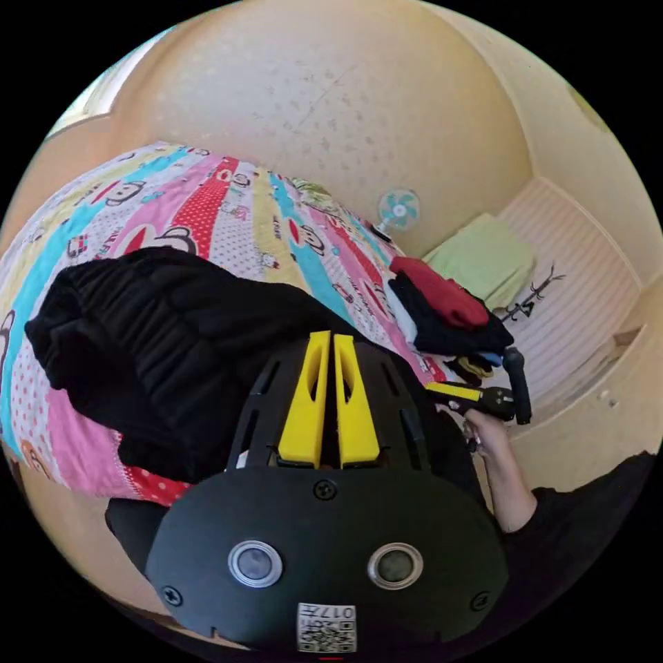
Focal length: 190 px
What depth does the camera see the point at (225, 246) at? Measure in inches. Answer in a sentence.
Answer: The depth of the point at (225, 246) is 14.7 inches.
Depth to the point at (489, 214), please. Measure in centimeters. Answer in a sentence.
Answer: In camera coordinates, the point at (489, 214) has a depth of 172.0 centimeters.
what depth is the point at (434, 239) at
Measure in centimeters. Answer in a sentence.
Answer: The camera sees the point at (434, 239) at a depth of 202.1 centimeters.
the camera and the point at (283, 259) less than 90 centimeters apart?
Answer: Yes
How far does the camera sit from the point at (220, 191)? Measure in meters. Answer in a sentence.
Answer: The point at (220, 191) is at a depth of 0.512 meters.
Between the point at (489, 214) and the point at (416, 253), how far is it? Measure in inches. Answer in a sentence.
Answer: Measured in 3D, the distance from the point at (416, 253) to the point at (489, 214) is 47.2 inches.
